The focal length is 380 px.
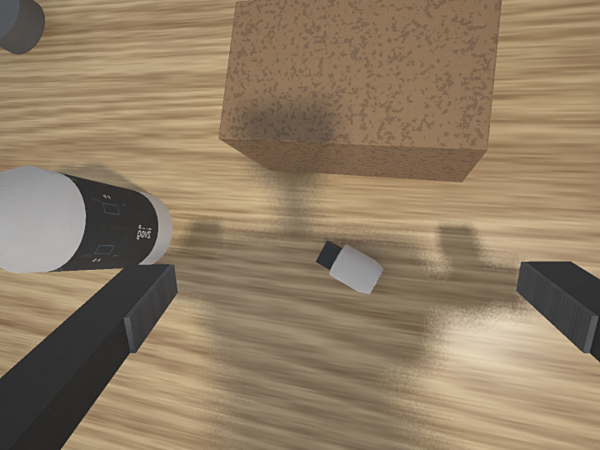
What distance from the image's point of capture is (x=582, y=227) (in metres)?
0.19

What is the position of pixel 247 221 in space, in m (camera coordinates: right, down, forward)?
(-0.033, -0.002, 0.235)

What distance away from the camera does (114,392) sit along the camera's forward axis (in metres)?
0.25

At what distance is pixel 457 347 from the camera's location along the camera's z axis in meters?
0.20

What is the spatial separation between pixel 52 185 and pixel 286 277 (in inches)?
4.97

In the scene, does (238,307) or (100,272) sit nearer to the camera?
(238,307)

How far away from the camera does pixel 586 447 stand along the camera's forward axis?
0.18 metres

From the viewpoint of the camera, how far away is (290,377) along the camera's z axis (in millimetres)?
220

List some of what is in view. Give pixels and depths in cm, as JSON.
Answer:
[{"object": "cylinder", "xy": [20, 25], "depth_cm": 27.6}, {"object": "bottle", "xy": [77, 223], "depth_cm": 17.6}, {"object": "plug", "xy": [350, 267], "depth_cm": 20.2}, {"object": "box", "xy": [362, 86], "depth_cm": 15.3}]

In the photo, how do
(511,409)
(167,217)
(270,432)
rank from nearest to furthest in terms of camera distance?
(511,409), (270,432), (167,217)

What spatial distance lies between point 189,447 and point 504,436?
178 millimetres

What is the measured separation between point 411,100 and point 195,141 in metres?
0.15

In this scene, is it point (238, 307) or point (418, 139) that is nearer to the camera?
point (418, 139)

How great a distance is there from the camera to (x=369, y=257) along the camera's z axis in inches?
8.13

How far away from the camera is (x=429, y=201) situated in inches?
8.14

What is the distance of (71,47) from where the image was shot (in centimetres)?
28.3

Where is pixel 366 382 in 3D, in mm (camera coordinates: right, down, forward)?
(36, 87, 208)

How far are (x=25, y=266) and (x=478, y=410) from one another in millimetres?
227
